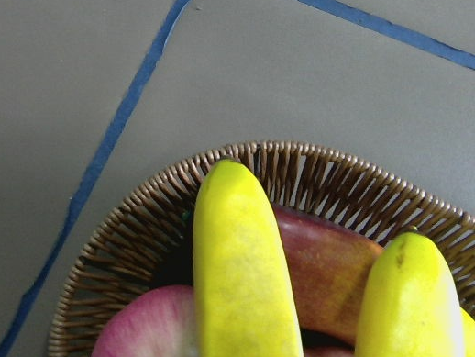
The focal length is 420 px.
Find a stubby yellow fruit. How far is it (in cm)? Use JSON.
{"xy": [246, 308], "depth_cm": 16.0}
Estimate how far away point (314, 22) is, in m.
0.284
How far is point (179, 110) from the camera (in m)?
0.282
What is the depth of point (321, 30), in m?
0.283
